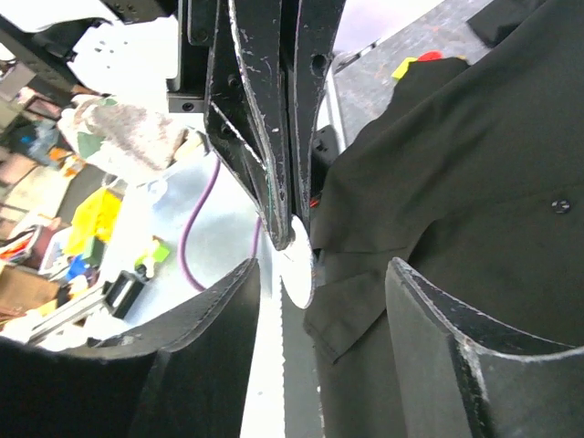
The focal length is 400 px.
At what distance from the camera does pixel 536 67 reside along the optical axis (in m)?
0.380

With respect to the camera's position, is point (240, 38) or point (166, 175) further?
point (166, 175)

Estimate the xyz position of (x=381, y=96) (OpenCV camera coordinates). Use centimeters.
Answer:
(12.6, -17.1, 54.0)

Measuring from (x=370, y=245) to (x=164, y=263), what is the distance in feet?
1.338

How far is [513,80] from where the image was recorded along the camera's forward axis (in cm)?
39.0

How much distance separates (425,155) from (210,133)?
0.278m

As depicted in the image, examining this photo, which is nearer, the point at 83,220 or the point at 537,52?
the point at 537,52

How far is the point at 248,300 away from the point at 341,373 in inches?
10.53

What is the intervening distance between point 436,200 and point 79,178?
15.396 feet

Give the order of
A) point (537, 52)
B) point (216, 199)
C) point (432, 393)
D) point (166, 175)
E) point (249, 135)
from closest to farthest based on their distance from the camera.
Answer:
1. point (432, 393)
2. point (249, 135)
3. point (537, 52)
4. point (216, 199)
5. point (166, 175)

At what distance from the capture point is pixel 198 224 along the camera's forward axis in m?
0.675

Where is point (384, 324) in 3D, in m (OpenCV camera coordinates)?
(0.087, 0.099, 0.362)

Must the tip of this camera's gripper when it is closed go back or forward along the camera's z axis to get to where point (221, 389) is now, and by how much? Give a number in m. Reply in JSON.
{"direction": "back", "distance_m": 0.054}

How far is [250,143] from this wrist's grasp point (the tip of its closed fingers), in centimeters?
7.2

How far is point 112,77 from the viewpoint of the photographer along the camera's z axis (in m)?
0.441

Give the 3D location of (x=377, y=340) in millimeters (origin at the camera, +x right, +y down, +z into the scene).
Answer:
(79, 113, 359)

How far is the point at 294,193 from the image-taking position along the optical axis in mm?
175

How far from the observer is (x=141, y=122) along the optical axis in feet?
2.744

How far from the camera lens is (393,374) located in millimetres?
335

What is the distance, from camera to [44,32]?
43.8cm

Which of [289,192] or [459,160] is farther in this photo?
[459,160]

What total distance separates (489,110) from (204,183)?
504 mm

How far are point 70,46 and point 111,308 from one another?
41.5cm

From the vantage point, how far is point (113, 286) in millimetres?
714

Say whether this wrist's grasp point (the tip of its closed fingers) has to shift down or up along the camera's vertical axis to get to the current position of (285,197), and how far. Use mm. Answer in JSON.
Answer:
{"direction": "up", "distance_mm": 27}

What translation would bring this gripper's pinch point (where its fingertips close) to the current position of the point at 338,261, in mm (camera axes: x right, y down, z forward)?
(39, 29, 279)

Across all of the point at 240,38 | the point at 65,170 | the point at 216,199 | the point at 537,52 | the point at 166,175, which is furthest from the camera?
the point at 65,170
